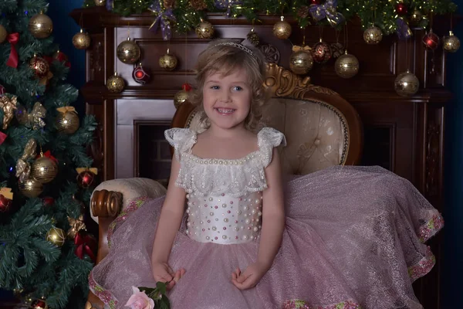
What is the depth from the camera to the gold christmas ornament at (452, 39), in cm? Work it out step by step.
Edge pixels: (451, 30), (451, 52)
Physical size parallel to the image plane ≈ 11.6 cm
Size in the image = 52 − 30 = 22 px
Focal length ≈ 620 px
Depth = focal length × physical size ÷ size in the image = 620 × 11.6 ÷ 22 = 326.9 cm
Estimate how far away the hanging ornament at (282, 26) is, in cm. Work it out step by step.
Edge pixels: (282, 15), (282, 39)
Physical size parallel to the image plane ≈ 11.8 cm
Size in the image = 39 − 15 = 24 px
Depth = focal length × physical size ÷ size in the image = 620 × 11.8 ÷ 24 = 304.8 cm
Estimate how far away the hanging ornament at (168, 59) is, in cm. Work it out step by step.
Edge pixels: (174, 54), (162, 68)
Physical size parallel to the image plane ≈ 9.5 cm
Size in the image = √((174 − 162)² + (68 − 54)²) = 18 px
Depth = focal length × physical size ÷ size in the image = 620 × 9.5 ÷ 18 = 327.2 cm
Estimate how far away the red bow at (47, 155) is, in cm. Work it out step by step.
Edge pixels: (39, 154), (57, 161)
Physical size parallel to the image plane ≈ 9.9 cm
Size in the image = √((57 − 39)² + (161 − 154)²) = 19 px
Depth = focal length × physical size ÷ size in the image = 620 × 9.9 ÷ 19 = 323.1 cm
